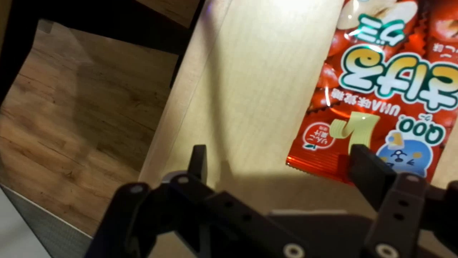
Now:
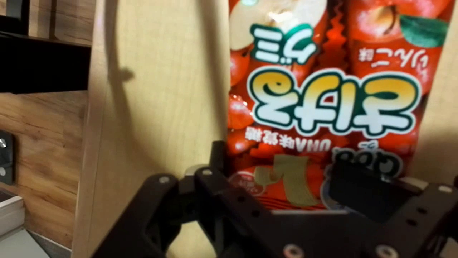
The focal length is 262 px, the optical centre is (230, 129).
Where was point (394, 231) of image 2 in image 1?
on the gripper
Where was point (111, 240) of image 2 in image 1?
on the gripper
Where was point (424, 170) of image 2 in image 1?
out of view
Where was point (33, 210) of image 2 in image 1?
[8, 164]
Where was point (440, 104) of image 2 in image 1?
out of view
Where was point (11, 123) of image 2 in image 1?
out of view
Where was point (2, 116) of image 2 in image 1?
out of view
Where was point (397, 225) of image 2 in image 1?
on the gripper
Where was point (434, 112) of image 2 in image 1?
out of view
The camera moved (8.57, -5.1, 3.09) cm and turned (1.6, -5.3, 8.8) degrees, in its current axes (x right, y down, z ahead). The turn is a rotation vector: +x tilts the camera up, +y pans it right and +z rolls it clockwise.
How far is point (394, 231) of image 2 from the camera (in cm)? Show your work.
Match in image 1: it moves with the camera, so can't triangulate
Depth by eye ~ 7.7 cm
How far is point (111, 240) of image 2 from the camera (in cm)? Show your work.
Match in image 1: it moves with the camera, so can't triangulate
Depth by eye ~ 8.1 cm
